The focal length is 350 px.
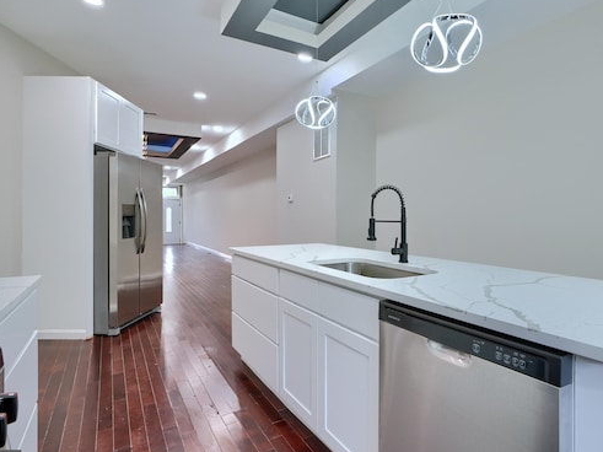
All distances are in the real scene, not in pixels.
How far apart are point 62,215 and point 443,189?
12.0ft

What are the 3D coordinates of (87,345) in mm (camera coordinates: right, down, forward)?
(-1919, 1078, 3342)

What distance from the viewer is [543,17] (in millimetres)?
2265

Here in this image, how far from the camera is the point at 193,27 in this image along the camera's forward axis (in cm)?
319

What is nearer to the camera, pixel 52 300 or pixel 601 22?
pixel 601 22

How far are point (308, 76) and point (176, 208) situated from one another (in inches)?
452

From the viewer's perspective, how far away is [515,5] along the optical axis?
83.5 inches

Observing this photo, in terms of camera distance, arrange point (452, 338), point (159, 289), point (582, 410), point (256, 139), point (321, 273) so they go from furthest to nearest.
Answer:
point (256, 139) > point (159, 289) > point (321, 273) > point (452, 338) > point (582, 410)

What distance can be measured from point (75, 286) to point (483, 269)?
139 inches

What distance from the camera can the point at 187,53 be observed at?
3.70 meters

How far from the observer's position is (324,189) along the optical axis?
418cm

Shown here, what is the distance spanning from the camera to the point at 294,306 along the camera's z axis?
6.27 ft

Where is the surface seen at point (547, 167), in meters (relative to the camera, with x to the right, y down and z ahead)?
(1.85, -0.44, 2.44)

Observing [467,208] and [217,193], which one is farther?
[217,193]

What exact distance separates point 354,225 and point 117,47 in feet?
10.3

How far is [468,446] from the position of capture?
3.27 ft

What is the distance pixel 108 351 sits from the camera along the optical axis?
3191 millimetres

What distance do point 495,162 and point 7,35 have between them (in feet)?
14.8

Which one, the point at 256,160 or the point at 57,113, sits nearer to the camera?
the point at 57,113

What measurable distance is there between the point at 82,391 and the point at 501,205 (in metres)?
3.42

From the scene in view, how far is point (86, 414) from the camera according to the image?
2.22 m

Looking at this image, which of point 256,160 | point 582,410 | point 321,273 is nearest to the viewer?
point 582,410

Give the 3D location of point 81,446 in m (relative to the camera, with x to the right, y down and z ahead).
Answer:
(-1.12, 1.13, 1.91)
